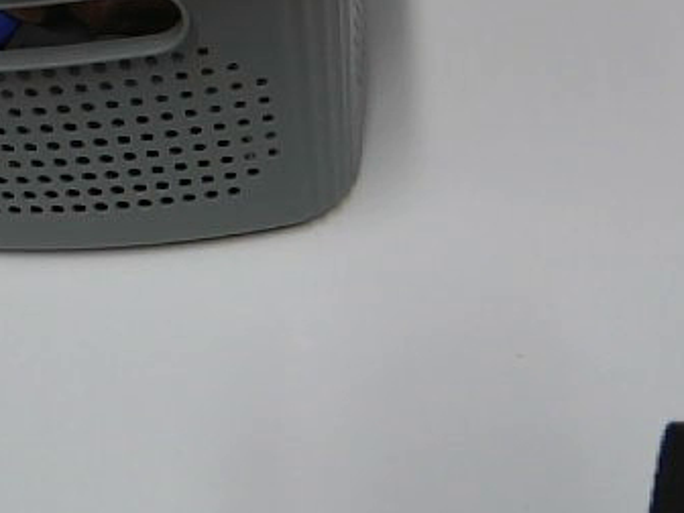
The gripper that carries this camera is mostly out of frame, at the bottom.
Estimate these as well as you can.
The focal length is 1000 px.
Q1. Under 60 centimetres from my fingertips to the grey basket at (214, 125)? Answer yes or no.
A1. yes

